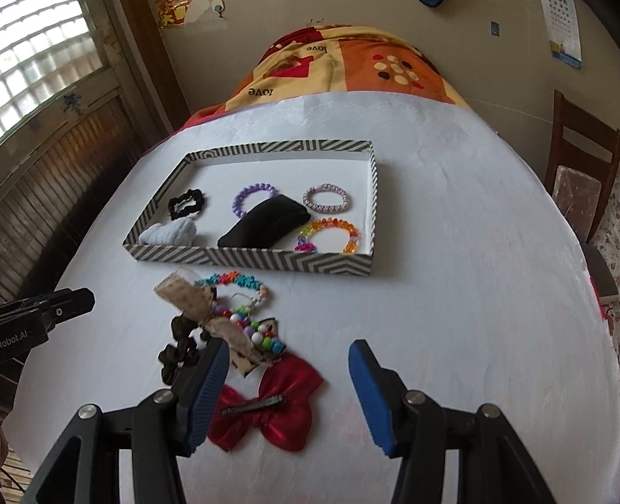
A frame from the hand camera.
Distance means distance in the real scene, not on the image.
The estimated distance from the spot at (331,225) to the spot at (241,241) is 0.109 m.
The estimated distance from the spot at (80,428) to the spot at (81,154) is 0.714 m.
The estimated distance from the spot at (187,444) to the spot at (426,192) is 0.386 m.
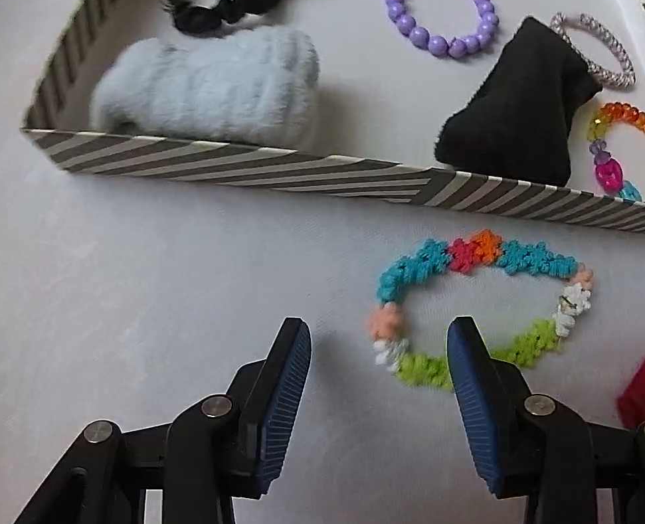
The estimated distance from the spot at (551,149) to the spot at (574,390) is 0.100 m.
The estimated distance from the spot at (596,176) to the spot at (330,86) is 0.134 m.
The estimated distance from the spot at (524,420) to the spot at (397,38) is 0.170 m.
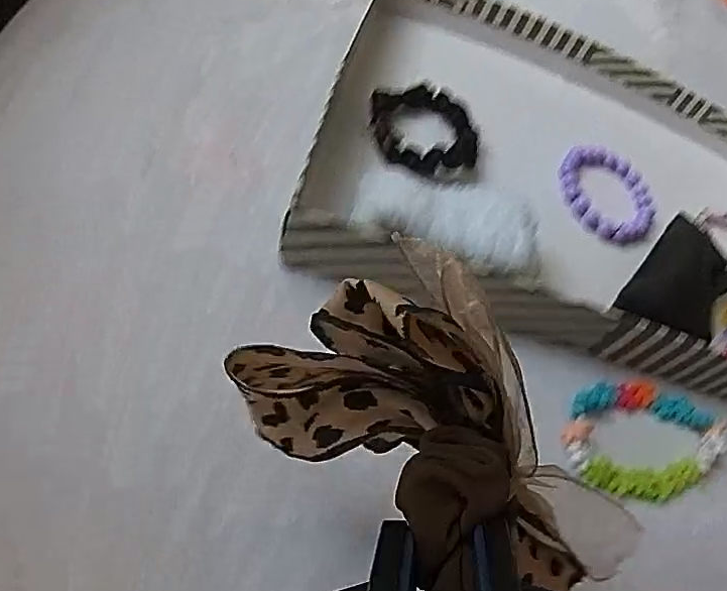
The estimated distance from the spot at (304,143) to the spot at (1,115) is 0.163 m.
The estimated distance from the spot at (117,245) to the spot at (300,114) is 0.123 m.
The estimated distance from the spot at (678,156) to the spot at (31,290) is 0.404 m.
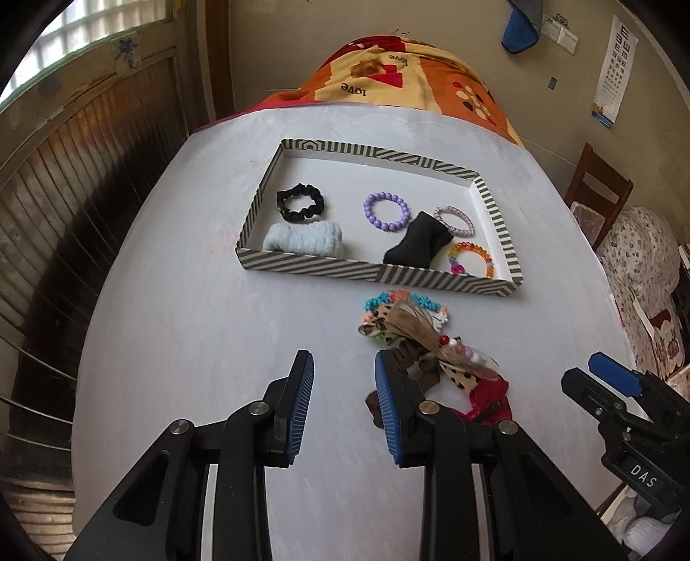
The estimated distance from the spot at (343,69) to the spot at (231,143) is 0.344 m.
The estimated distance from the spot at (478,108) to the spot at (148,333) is 0.764 m.
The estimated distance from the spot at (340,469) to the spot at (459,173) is 0.449 m.
